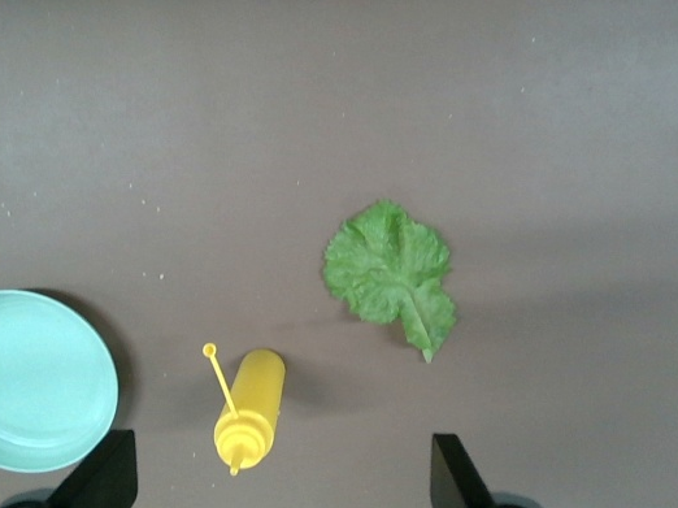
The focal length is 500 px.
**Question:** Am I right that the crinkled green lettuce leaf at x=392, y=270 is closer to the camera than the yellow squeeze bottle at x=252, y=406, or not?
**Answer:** No.

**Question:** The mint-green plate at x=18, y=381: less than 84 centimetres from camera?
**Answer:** Yes.

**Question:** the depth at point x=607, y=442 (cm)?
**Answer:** About 55.3 centimetres.

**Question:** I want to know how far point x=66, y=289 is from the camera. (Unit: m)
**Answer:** Roughly 0.507 metres from the viewpoint.

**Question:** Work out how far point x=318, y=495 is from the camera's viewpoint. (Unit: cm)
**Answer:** 55.5 centimetres from the camera.

